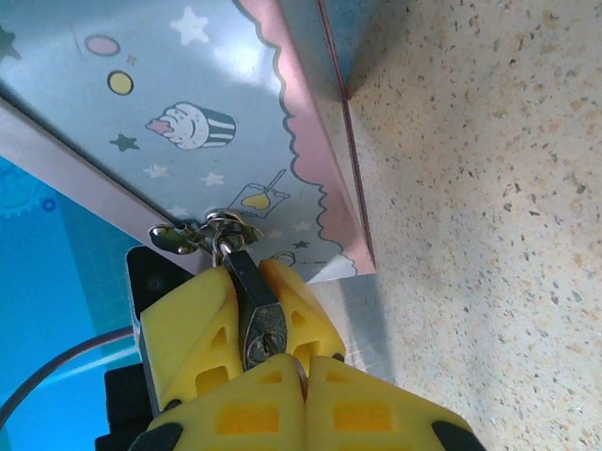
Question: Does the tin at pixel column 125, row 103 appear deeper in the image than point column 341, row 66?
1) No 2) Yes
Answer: 1)

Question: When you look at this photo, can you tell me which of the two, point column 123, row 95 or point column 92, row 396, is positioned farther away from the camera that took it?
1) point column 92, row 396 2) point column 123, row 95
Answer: 1)

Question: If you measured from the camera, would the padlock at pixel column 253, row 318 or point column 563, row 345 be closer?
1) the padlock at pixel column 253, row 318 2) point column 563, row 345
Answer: 1)

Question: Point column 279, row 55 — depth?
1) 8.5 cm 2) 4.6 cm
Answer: 1)

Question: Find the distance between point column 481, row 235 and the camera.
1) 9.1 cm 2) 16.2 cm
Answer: 2)

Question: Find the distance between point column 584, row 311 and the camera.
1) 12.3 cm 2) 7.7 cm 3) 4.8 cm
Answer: 1)

